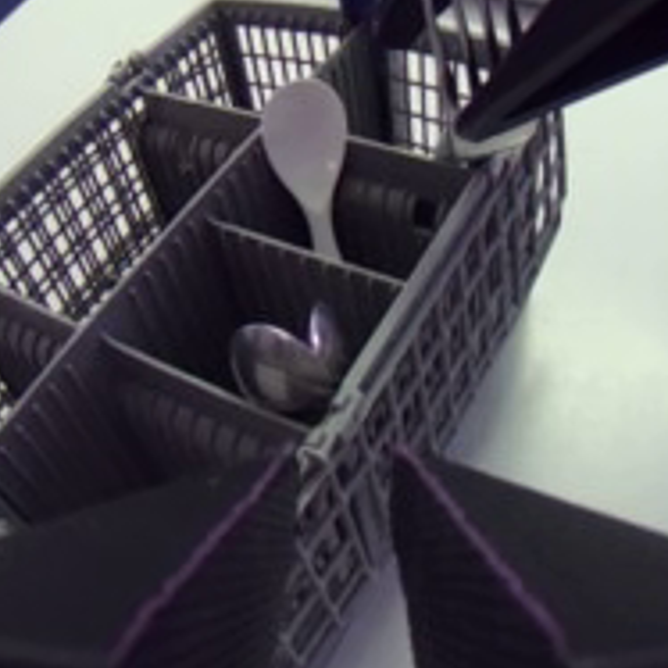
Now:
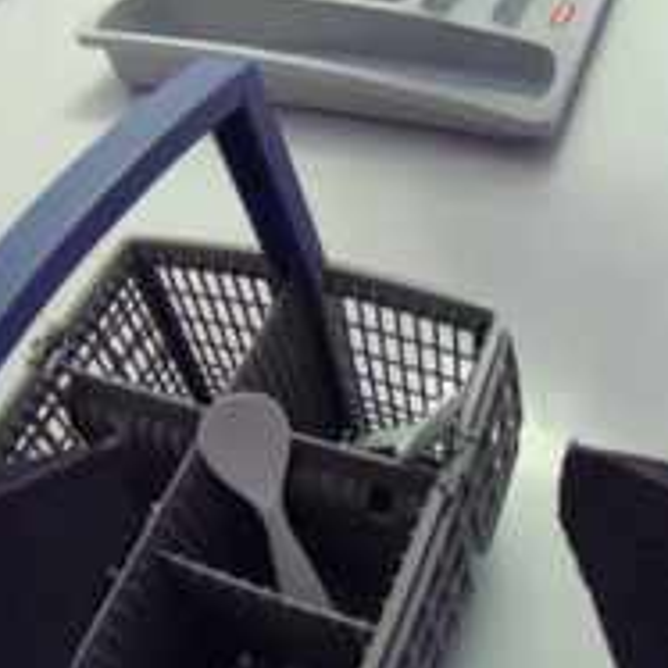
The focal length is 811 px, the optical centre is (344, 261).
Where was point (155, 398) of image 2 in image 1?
[221, 113]
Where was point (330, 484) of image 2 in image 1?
[378, 196]
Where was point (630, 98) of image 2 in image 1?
out of view
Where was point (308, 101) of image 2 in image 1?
out of view
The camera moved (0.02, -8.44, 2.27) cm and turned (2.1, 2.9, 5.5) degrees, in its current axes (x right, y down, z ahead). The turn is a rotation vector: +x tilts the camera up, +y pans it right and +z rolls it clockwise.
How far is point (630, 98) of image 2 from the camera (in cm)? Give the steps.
Same point in image 1: out of view, so can't triangulate
Depth by eye ≈ 51.3 cm
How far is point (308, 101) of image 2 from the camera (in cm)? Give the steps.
Same point in image 1: out of view, so can't triangulate
Depth by eye ≈ 54.2 cm
